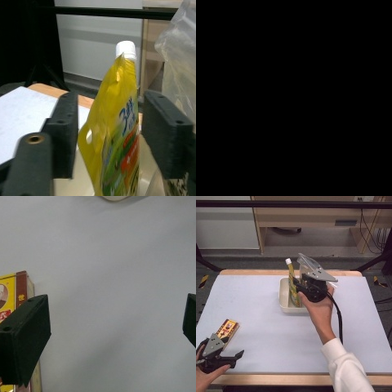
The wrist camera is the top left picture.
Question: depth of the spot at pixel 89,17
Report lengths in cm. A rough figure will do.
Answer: 142 cm.

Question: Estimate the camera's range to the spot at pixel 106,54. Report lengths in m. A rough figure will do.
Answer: 1.51 m.

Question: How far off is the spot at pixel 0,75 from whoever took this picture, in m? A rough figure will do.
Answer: 1.47 m.

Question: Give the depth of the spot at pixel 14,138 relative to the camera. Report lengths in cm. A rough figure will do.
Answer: 40 cm.

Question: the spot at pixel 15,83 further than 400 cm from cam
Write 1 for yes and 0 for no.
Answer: 0

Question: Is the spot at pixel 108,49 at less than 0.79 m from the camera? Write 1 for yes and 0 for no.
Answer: 0

